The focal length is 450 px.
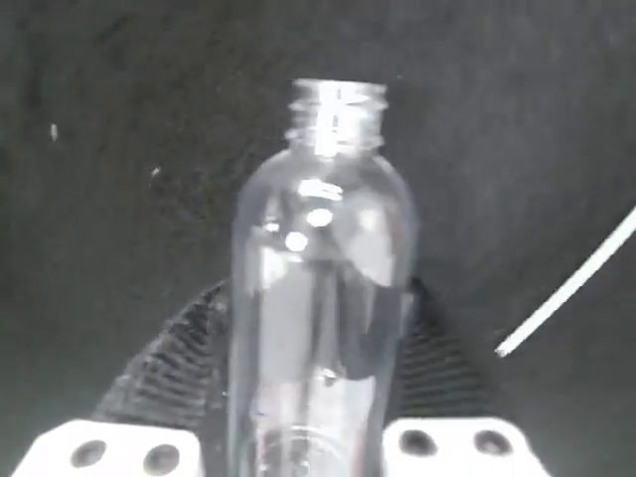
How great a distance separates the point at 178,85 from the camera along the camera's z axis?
4.75 inches

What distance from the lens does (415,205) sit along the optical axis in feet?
0.420

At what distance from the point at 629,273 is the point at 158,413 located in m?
0.134

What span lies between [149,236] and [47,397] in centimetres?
7.2

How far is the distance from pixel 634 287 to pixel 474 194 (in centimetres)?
5.8

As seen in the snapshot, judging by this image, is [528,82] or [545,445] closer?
[528,82]

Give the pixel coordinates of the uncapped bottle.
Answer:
[323, 249]

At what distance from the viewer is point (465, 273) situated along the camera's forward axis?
135 mm

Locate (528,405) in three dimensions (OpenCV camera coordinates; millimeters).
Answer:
(71, 57, 150)

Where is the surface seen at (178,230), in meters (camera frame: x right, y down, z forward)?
(-0.039, -0.001, 0.133)

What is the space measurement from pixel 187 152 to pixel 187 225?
21mm

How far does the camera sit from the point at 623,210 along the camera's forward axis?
0.127 metres

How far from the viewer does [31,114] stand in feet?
0.408

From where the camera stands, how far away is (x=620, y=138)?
4.78 inches

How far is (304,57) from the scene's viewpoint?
0.117 metres

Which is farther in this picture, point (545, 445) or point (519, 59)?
point (545, 445)

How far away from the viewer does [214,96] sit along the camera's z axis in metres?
0.121
